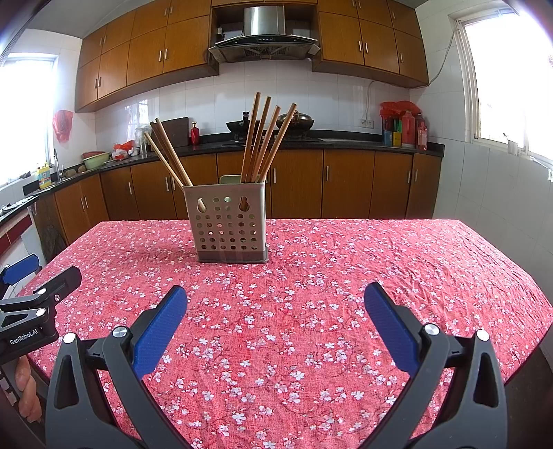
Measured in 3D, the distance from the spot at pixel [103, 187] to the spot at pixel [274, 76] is 189 centimetres.
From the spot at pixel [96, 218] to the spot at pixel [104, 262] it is 157 centimetres.
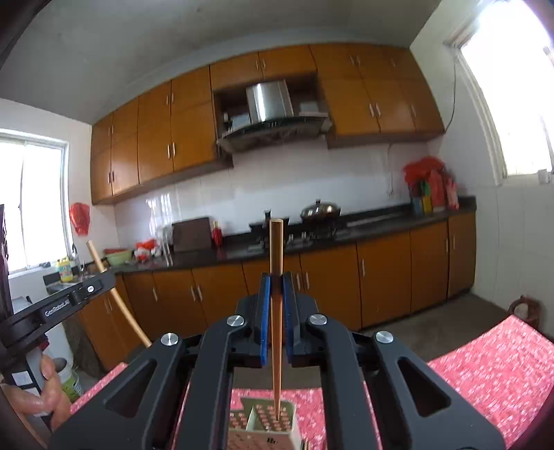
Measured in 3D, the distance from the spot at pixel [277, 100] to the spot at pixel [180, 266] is 150 centimetres.
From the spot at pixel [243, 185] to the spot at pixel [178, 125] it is 82 centimetres.
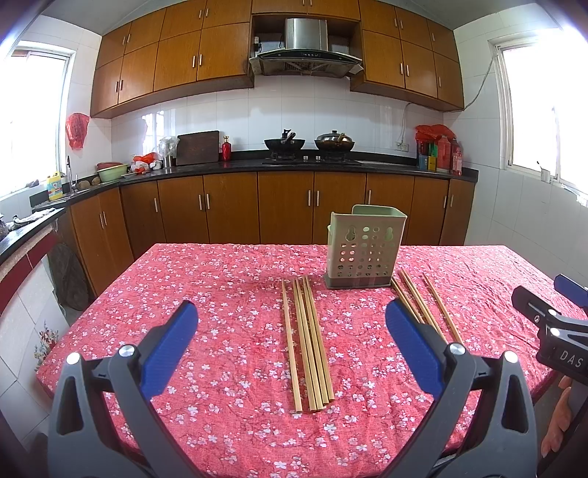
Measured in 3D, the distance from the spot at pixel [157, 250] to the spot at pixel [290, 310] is 42 centimetres.
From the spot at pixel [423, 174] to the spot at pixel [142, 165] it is 246 centimetres.
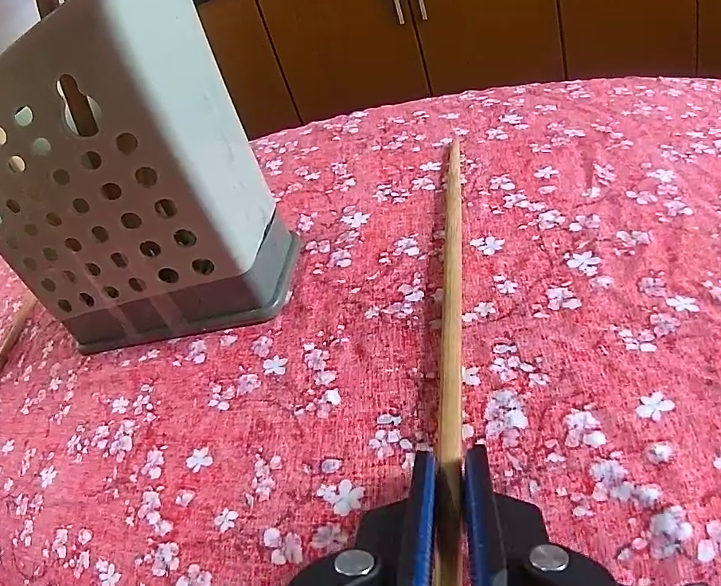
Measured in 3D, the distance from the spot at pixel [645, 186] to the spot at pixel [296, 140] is 23 centimetres.
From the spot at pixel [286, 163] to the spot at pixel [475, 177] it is 13 centimetres.
